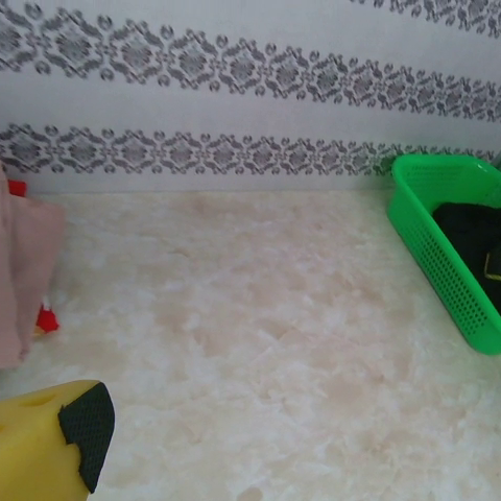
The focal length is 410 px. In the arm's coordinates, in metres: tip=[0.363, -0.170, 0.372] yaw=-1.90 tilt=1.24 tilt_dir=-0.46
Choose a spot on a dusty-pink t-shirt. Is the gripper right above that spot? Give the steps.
Dusty-pink t-shirt: pixel (10, 275)
Spot straight below the gripper: below the picture
Error right in the picture ≈ -0.187 m
Error up in the picture ≈ 0.190 m
Picture right, in the arm's axes = (cos(yaw), sin(yaw)) = (cos(-1.90), sin(-1.90)) = (-0.323, -0.946)
Picture up, in the arm's axes = (-sin(yaw), cos(yaw)) = (0.946, -0.323)
Move = error right × picture right + error up × picture up = -0.187 × (-0.323, -0.946) + 0.190 × (0.946, -0.323) = (0.240, 0.116) m
Target = tip + move = (0.363, -0.170) + (0.240, 0.116) = (0.603, -0.054) m
Length of the move = √(0.240² + 0.116²) = 0.267 m
Lined up (within 0.02 m)? 0.267 ≥ 0.02, so no
